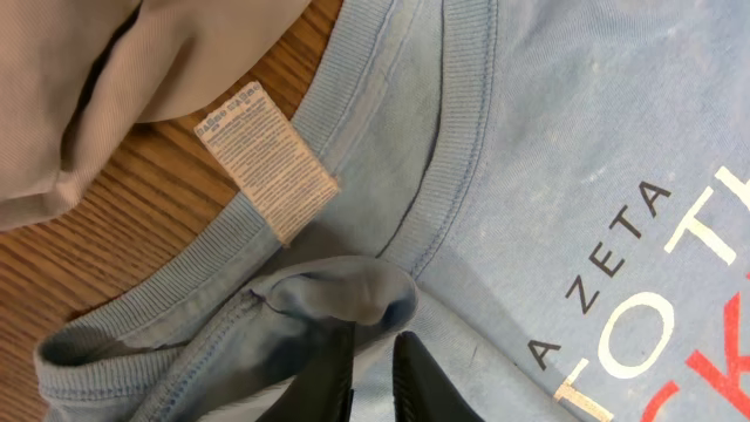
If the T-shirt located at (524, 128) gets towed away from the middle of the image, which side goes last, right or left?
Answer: Left.
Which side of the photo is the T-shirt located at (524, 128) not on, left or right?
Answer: Left.
